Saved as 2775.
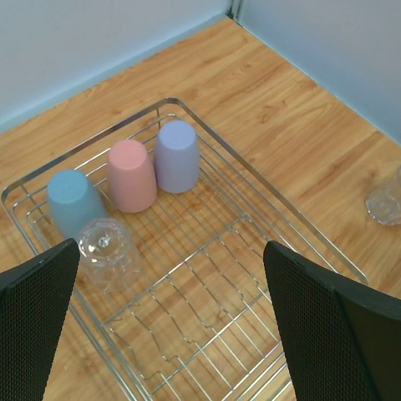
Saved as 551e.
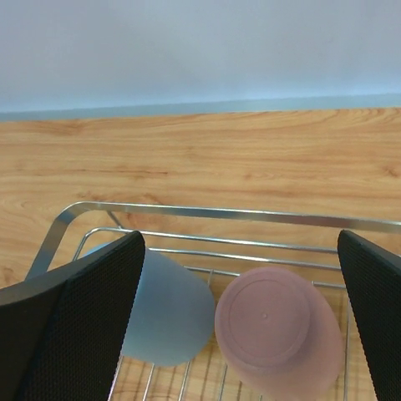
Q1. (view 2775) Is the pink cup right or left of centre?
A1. left

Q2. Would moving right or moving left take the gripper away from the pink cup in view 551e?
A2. left

